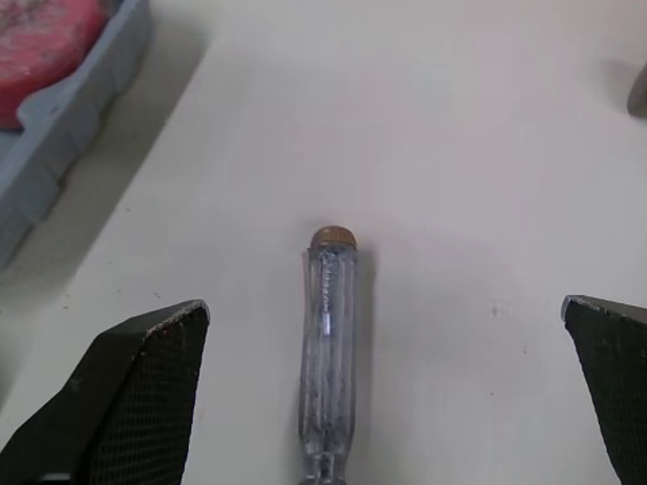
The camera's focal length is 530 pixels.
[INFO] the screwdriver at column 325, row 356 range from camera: 133 mm.
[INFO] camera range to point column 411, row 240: 151 mm.
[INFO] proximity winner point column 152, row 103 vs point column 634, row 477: Point column 634, row 477.
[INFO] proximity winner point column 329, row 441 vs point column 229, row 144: Point column 329, row 441.
